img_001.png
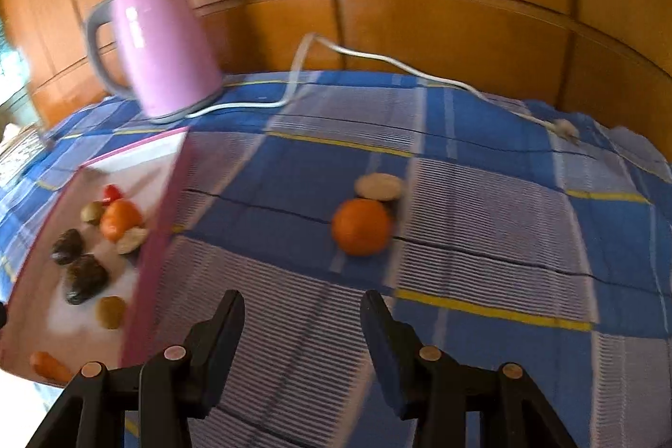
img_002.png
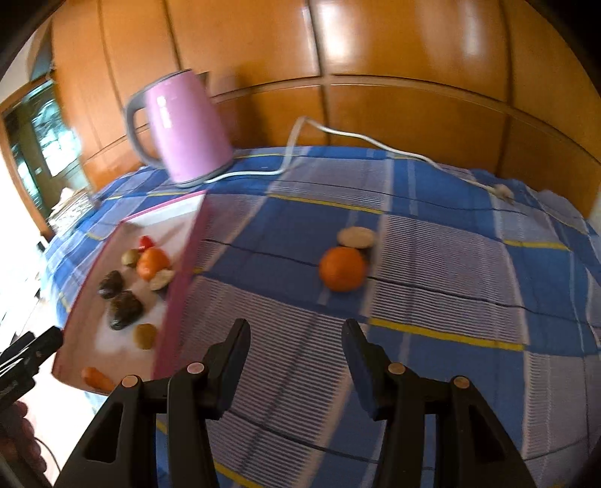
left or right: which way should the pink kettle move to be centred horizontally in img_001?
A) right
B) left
A
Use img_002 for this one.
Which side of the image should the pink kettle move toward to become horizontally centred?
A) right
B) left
A
